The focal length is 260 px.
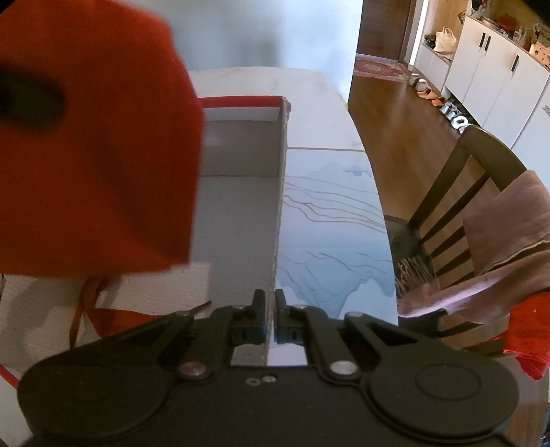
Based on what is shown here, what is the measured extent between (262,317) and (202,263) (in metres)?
0.149

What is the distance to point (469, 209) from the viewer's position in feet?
1.474

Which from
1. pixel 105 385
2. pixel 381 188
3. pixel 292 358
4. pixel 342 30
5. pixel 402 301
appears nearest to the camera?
pixel 105 385

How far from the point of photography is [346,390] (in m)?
0.047

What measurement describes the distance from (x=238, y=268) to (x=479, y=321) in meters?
0.461

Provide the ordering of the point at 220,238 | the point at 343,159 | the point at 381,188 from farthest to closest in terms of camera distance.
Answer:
the point at 381,188 → the point at 343,159 → the point at 220,238

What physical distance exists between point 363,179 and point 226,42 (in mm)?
1073

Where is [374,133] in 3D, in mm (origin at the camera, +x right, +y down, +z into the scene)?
(662, -650, 1446)

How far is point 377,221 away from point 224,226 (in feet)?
0.530

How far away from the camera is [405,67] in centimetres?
206.6

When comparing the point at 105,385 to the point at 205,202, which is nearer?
the point at 105,385

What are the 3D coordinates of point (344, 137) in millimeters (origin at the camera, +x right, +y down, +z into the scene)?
(104, -137, 330)

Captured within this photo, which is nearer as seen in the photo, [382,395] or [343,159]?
[382,395]

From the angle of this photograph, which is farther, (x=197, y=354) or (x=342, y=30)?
(x=342, y=30)

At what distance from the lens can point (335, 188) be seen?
0.931 ft

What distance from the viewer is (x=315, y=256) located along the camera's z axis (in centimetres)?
24.2

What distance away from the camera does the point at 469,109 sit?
139.7 centimetres

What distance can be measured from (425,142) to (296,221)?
5.479 ft

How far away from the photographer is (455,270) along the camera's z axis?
517mm

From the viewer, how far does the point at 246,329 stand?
0.094 m

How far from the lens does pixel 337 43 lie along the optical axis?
0.908 m

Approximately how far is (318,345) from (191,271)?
0.617ft

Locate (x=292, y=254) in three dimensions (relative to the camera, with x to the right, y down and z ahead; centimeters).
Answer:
(2.0, 1.8, 24.3)
